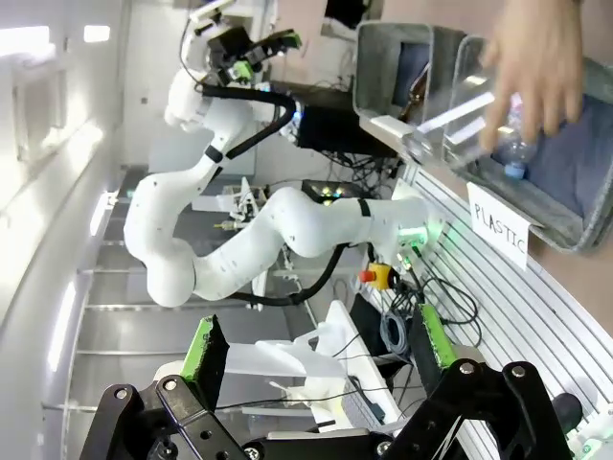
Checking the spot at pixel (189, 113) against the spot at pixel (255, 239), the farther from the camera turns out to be the spot at pixel (255, 239).
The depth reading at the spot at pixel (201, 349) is 11.7 cm.
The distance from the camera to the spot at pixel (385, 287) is 101.5 cm.
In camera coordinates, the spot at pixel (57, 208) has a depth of 246.4 cm.
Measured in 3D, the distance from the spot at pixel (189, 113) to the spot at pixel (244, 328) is 311.0 cm.
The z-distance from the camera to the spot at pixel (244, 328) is 347.3 cm.
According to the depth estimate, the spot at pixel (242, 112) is 68.4 cm from the camera.
